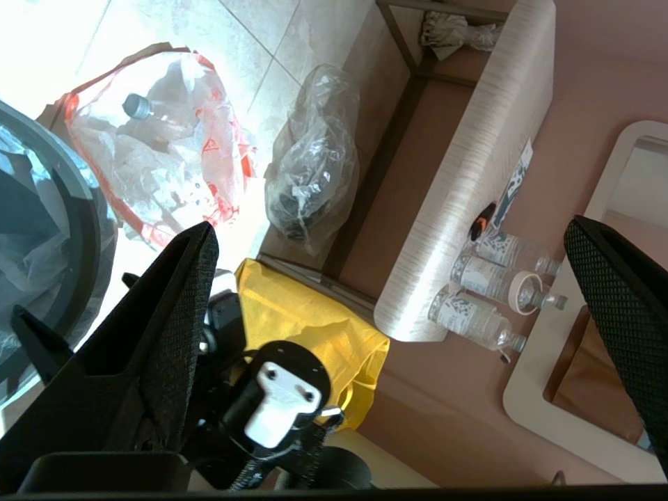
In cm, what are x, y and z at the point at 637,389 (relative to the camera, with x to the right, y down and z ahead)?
(6.8, 3.1, 9.7)

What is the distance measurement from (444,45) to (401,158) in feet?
1.020

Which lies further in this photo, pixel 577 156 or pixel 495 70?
pixel 577 156

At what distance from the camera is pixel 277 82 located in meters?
0.847

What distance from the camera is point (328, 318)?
2.767 feet

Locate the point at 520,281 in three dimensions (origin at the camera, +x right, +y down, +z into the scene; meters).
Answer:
(0.347, 0.059, 0.827)

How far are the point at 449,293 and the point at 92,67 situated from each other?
673mm

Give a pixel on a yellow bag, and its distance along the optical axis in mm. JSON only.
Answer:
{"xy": [306, 327], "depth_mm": 862}

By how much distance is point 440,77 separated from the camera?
1.232 metres

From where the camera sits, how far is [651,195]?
0.968 m

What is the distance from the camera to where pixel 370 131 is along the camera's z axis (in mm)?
1183

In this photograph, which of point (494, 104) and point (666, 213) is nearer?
point (494, 104)

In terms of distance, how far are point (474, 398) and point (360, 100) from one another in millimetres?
754

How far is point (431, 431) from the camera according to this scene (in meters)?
1.058

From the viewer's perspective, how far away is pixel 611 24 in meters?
0.943

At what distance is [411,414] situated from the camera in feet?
3.556

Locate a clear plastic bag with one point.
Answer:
(313,156)

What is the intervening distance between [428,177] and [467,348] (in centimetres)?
45.7

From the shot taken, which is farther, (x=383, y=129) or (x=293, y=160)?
(x=383, y=129)
